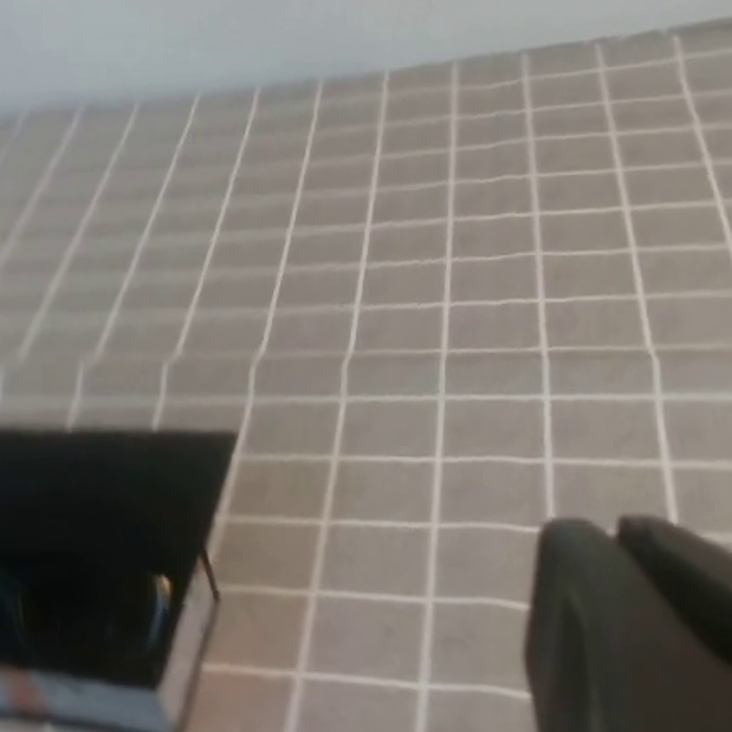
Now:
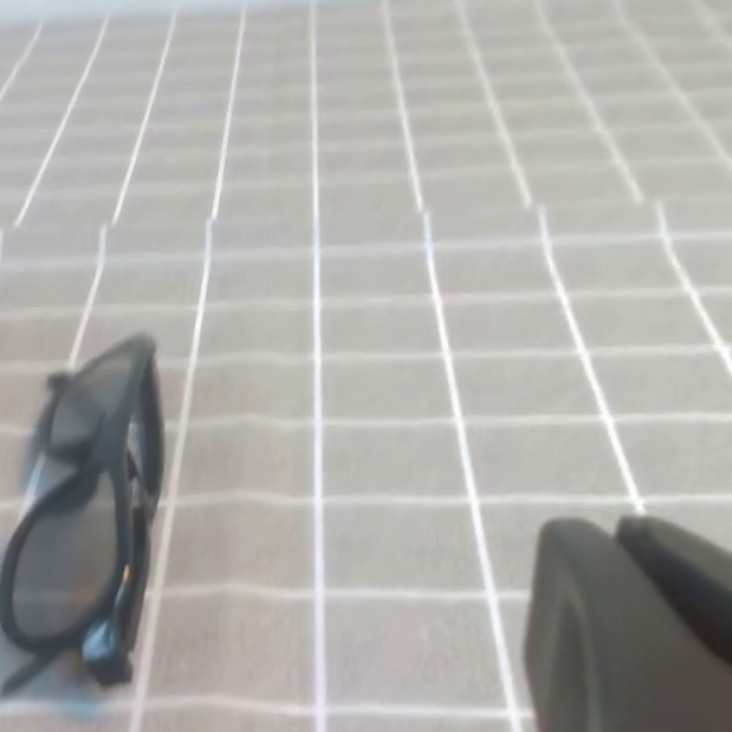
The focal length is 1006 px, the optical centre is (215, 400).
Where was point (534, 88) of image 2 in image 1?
out of view
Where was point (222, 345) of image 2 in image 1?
[461, 507]
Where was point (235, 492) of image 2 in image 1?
[485, 677]
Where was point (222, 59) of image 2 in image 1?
[439, 137]
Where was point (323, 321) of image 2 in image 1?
[555, 482]
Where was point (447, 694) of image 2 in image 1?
out of view
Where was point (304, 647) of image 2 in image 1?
out of view
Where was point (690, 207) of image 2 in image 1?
out of view
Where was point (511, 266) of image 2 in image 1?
out of view
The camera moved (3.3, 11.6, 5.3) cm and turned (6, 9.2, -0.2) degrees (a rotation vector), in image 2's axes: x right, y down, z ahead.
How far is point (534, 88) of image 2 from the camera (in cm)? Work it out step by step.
Same point in image 1: out of view, so can't triangulate
Depth by eye ~ 57.3 cm
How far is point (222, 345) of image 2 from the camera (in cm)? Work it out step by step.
Same point in image 1: (461, 507)
Lens distortion: small
With the camera's turn undone = (461, 507) rotated by (-6, -9.2, 0.2) degrees = (297, 612)
Parallax in y = 612 - 345 = 267 px
Pixels from centre = 612 - 400 = 212 px
Depth = (focal length * move down - pixels from centre * move ahead) / parallax = (1006 * 11.6 - 212 * 5.3) / 267 = (11669.6 - 1123.6) / 267 = 10546 / 267 = 39.5 cm
